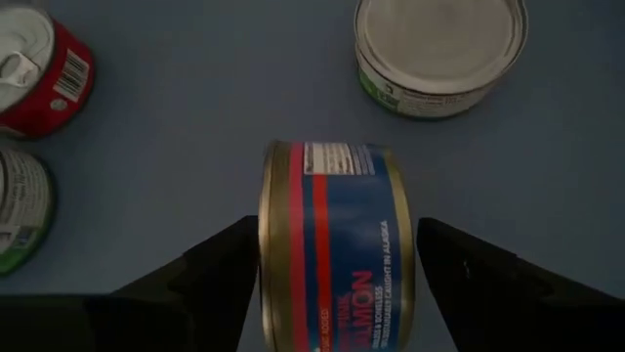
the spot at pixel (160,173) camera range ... 7.5 inches
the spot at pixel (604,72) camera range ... 6.9 inches
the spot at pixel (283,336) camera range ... 3.6 inches
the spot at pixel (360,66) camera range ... 6.9 inches
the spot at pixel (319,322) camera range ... 3.6 inches
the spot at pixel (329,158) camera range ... 4.0 inches
